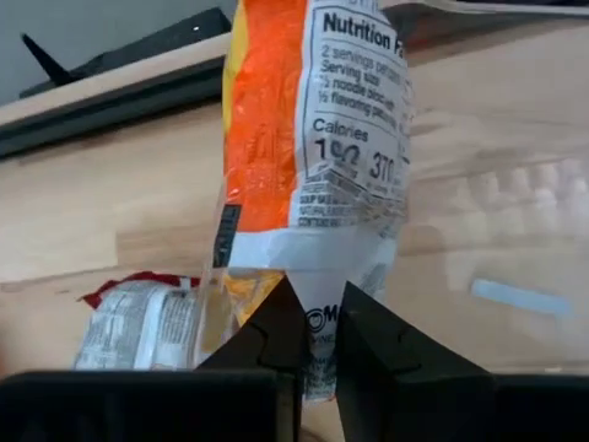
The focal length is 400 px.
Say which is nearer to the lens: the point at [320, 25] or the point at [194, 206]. The point at [320, 25]
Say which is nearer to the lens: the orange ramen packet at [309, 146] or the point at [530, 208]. The orange ramen packet at [309, 146]
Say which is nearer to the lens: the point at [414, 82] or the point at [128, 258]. The point at [414, 82]
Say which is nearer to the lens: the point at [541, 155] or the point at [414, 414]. The point at [414, 414]
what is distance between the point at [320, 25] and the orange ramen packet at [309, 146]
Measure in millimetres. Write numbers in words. Twenty-six millimetres
